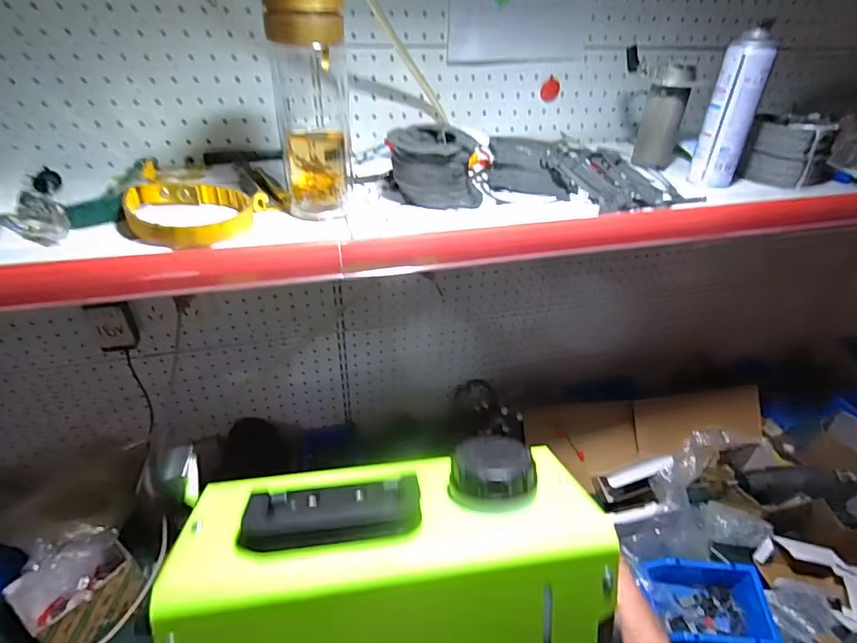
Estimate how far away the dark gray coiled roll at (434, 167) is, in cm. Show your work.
Opposite edges: (388, 144), (480, 144)
Actual size ≈ 10.1 cm
Size in the image = 480 - 388 = 92 px
Focal length ≈ 490 px
Depth = focal length · actual size / size in the image = 490 · 10.1 / 92 = 53.8 cm
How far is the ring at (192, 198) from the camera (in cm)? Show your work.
Opposite edges: (123, 213), (253, 219)
Actual size ≈ 12.9 cm
Size in the image = √((253 - 123)² + (219 - 213)²) = 130 px
Depth = focal length · actual size / size in the image = 490 · 12.9 / 130 = 48.6 cm
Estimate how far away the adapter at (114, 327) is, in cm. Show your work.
Opposite edges: (85, 320), (135, 320)
Actual size ≈ 7.4 cm
Size in the image = 135 - 85 = 50 px
Depth = focal length · actual size / size in the image = 490 · 7.4 / 50 = 72.5 cm
